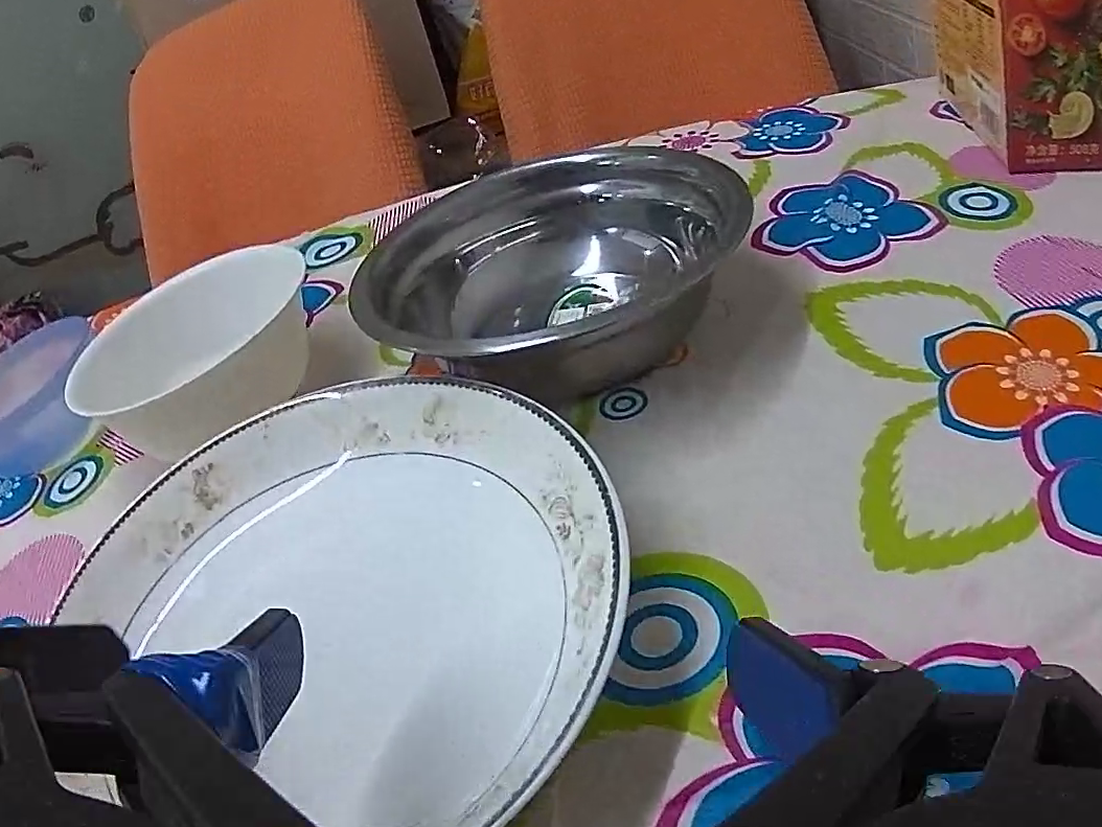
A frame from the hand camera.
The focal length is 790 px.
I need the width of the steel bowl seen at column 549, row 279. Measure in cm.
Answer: That'd be about 12.8 centimetres.
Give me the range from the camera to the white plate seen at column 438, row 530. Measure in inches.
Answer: About 9.0 inches from the camera.
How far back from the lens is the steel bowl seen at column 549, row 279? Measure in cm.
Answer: The camera is 30.1 centimetres from the steel bowl seen at column 549, row 279.
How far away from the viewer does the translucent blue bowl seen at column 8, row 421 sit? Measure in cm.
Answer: It's roughly 30.1 centimetres from the lens.
